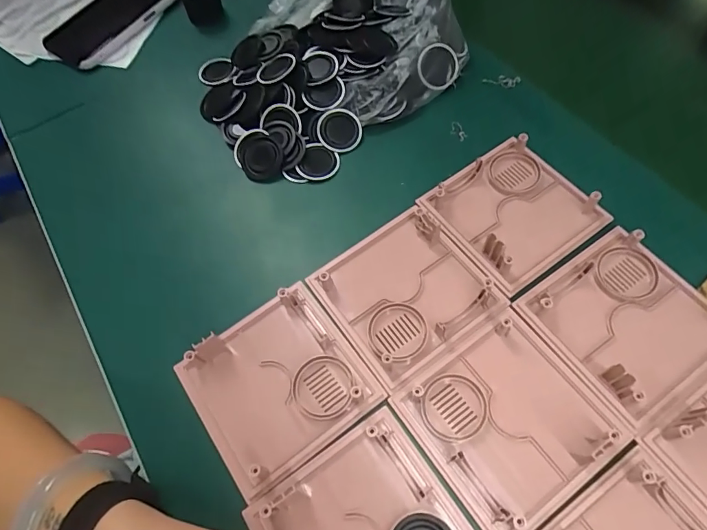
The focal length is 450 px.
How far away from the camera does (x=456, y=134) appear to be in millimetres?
397

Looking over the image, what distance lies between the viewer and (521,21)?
2.907 ft

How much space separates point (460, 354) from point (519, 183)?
0.508 feet

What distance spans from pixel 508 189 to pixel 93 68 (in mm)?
451

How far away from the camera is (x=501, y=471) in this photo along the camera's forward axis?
0.878 feet

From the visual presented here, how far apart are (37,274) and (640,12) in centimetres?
183.9

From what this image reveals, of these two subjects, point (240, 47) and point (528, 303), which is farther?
point (240, 47)

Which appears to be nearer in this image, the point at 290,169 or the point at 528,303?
the point at 528,303

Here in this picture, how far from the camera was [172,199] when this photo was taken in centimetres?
56.6

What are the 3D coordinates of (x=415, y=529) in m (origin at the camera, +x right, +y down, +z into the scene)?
(0.036, 0.152, 0.257)

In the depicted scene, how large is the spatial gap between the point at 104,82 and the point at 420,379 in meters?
0.47

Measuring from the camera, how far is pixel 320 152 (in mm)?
404

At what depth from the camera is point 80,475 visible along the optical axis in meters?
0.28

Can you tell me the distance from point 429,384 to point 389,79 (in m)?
0.27

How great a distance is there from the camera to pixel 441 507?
264mm

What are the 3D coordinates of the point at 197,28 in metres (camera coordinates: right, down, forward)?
(-0.174, -0.266, 0.513)

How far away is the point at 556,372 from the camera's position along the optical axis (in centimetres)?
29.3

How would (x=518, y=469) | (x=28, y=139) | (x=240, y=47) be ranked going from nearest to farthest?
(x=518, y=469), (x=240, y=47), (x=28, y=139)

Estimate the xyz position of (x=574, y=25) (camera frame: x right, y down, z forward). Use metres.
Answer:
(0.464, -0.501, 0.932)

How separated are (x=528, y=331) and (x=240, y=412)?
203 millimetres

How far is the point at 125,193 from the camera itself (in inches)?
23.36

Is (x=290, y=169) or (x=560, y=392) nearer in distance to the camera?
(x=560, y=392)

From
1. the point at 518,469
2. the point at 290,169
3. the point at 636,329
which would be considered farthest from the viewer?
the point at 290,169
